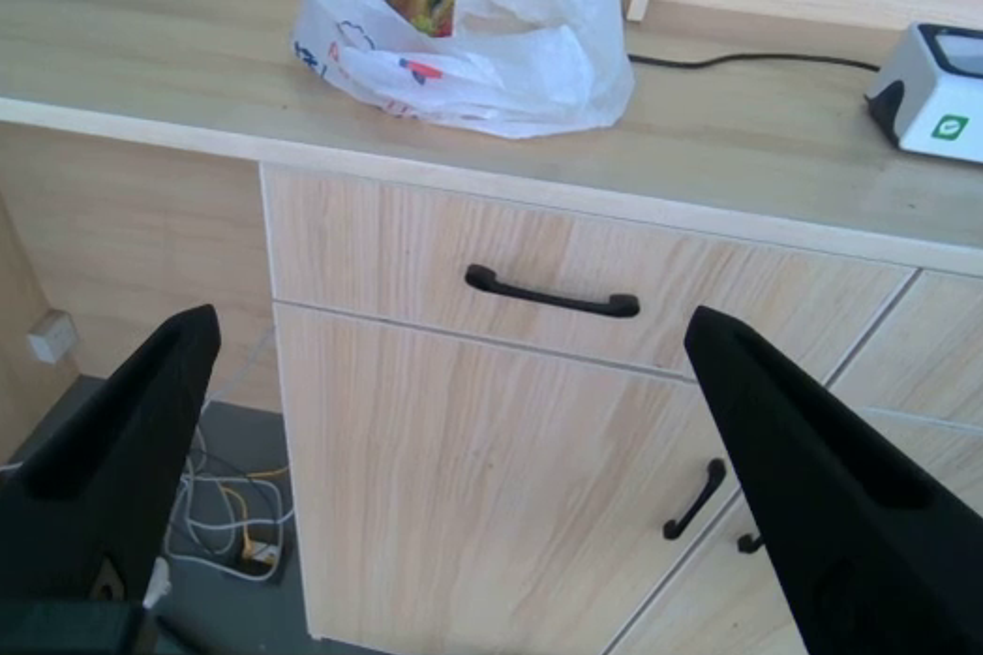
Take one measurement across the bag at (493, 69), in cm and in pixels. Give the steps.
True size ~ 24.0 cm
Endpoints: (310, 69), (629, 69)
Size in the image = 629 - 310 = 319 px
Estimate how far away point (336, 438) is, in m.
0.644
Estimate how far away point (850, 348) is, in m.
0.451
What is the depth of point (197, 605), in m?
1.118
